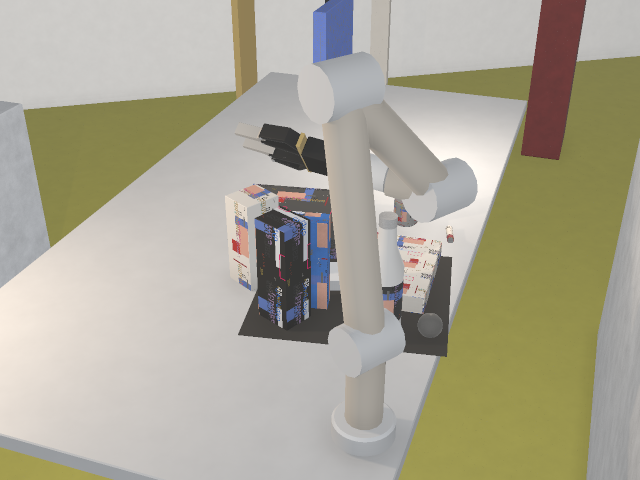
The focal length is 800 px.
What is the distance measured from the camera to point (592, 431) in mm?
2199

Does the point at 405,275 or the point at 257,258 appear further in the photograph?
the point at 405,275

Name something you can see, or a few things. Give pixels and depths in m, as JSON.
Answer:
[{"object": "box", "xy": [244, 230], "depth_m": 1.441}]

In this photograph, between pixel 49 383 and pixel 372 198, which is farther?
pixel 49 383

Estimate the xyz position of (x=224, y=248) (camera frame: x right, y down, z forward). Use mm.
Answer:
(-195, 17, 1636)

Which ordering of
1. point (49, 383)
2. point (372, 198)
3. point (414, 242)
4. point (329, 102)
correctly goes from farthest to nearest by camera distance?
point (414, 242) > point (49, 383) > point (372, 198) > point (329, 102)

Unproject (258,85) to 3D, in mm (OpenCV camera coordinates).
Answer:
(-192, -482, 2496)

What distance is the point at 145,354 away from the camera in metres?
1.336

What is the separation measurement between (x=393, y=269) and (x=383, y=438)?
287 mm

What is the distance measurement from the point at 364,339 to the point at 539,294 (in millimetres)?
1985

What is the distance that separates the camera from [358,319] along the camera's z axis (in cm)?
104.6

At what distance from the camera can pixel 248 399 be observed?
124.0cm

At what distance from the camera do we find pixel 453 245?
164.6cm

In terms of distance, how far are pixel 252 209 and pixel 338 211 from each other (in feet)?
1.471

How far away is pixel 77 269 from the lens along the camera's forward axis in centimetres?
156.6

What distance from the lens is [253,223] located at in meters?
1.435

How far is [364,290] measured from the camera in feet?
3.376

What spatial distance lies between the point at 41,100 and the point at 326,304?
354.9cm
